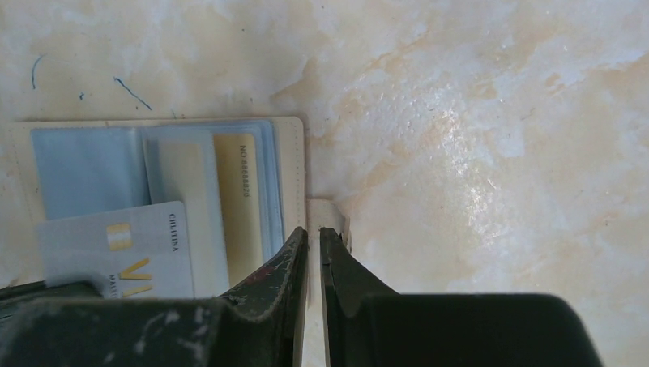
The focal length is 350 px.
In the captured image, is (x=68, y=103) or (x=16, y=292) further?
(x=68, y=103)

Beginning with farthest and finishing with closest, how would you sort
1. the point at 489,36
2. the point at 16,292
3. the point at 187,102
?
the point at 187,102
the point at 489,36
the point at 16,292

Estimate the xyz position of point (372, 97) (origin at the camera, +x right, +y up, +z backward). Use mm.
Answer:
(22, 40, -164)

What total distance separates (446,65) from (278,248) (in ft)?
0.391

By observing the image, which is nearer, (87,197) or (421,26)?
(421,26)

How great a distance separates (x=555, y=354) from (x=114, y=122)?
202 mm

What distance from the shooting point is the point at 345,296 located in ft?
0.253

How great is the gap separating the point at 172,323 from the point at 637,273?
8.43 inches

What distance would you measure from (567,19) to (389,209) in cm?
11.3

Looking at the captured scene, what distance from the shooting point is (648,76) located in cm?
14.9

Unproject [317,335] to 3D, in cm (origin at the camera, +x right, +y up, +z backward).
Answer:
(-0.4, -8.5, -19.4)

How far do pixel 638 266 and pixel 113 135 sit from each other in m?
0.264

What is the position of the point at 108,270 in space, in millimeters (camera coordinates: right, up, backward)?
(-89, -36, -144)

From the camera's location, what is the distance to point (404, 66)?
160mm

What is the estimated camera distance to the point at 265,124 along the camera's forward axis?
0.554 feet

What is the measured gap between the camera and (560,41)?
15.0 cm

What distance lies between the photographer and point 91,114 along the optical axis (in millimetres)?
183

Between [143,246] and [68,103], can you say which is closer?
[143,246]

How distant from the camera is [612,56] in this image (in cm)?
14.9

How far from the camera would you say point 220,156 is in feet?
0.557

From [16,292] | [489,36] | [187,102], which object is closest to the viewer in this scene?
[16,292]

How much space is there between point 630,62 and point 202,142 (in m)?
0.192

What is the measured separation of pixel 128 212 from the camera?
0.148 metres
